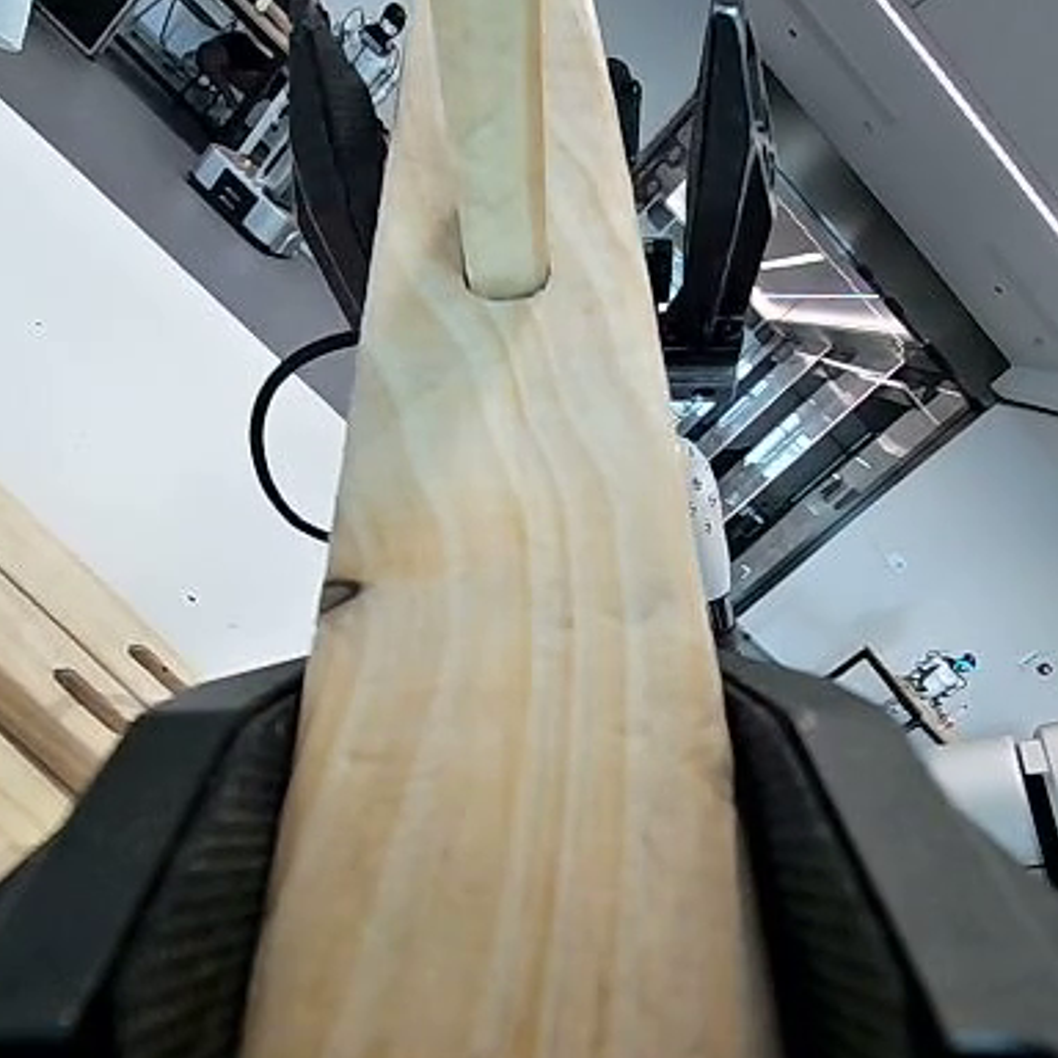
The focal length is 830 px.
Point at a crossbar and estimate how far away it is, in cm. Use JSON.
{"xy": [489, 67], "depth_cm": 9.4}
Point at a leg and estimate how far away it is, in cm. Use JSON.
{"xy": [516, 731], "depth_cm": 8.2}
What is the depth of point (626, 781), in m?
0.078
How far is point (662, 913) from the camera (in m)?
0.071
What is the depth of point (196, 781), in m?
0.068
